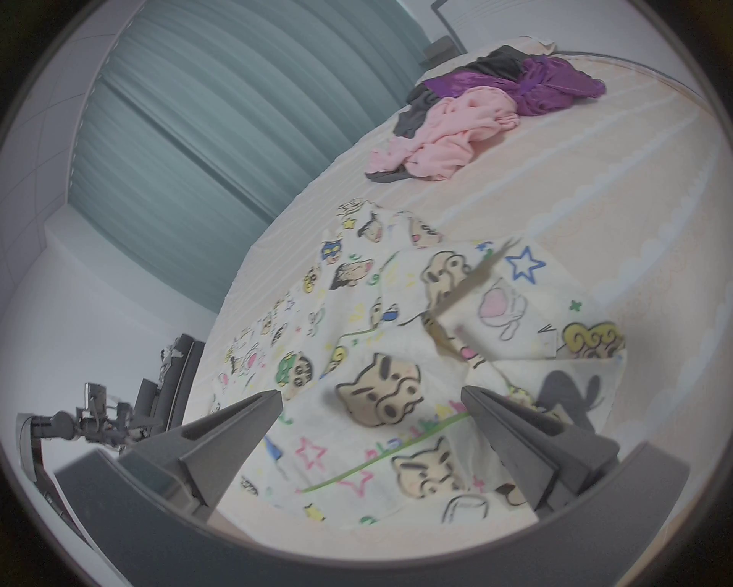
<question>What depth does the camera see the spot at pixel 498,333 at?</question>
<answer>11.1 cm</answer>
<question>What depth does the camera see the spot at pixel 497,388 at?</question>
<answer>8.9 cm</answer>
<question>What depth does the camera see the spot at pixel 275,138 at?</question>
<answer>104.7 cm</answer>
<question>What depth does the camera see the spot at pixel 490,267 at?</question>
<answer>13.0 cm</answer>
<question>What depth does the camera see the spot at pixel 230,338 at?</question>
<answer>51.3 cm</answer>
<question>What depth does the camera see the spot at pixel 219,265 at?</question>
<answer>166.8 cm</answer>
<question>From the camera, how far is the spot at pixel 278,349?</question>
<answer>27.4 cm</answer>
